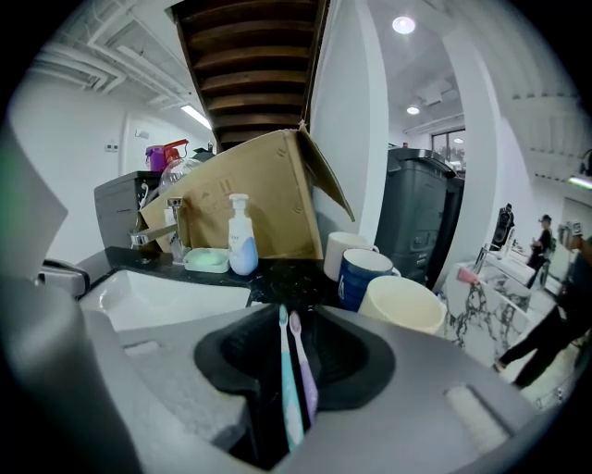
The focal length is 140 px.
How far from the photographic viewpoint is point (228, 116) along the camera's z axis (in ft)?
4.396

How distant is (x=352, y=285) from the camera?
0.589 ft

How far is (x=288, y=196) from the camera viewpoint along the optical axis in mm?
293

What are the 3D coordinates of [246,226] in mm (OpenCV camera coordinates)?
(-102, -21, 266)

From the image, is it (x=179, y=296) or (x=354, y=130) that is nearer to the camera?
(x=179, y=296)

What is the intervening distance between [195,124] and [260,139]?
3514 mm

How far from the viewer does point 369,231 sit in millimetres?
596

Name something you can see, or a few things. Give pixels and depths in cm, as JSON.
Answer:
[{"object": "cream cup", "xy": [402, 303], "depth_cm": 10.7}, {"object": "white cup", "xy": [335, 255], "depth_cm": 27.0}, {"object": "blue cup", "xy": [366, 272], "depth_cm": 16.4}]

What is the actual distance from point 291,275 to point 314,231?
123 mm

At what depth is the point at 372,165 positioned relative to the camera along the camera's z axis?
0.498m

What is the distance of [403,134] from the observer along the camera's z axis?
11.354 ft

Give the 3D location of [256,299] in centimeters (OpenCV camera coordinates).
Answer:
(-7.3, 11.0, 22.9)

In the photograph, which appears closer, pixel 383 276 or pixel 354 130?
pixel 383 276

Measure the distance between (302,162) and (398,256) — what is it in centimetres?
75.7

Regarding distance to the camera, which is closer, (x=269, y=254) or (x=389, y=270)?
(x=389, y=270)

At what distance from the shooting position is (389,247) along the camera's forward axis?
717 mm

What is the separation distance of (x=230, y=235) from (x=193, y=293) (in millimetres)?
141

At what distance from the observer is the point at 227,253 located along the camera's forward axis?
1.073 ft
